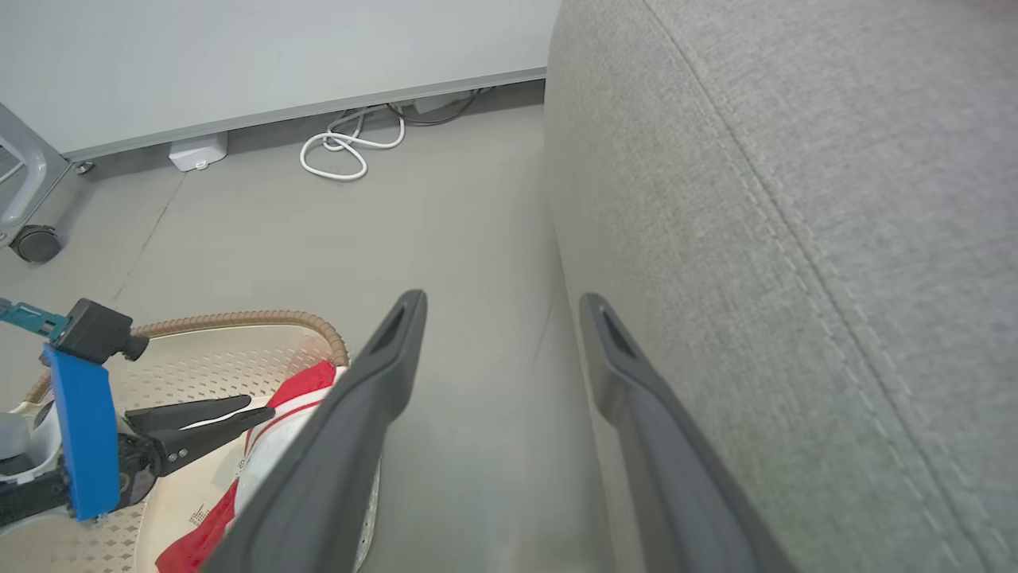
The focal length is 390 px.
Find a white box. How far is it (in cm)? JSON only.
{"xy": [198, 150], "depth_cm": 69.1}
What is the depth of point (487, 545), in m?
0.35
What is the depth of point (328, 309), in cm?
51.1
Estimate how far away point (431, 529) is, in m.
0.36
